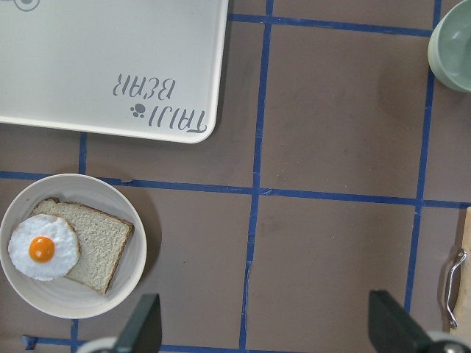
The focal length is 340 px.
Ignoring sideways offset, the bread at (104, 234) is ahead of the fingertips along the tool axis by 30.2 cm.
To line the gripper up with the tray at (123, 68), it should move 17.0 cm to the left and 17.9 cm up.
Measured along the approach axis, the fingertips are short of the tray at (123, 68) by 32.7 cm.
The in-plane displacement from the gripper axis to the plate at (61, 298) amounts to 26.1 cm to the left and 14.2 cm down.
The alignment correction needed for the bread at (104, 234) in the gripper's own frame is 19.4 cm to the left and 5.0 cm down.
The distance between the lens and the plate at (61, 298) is 47.7 cm.
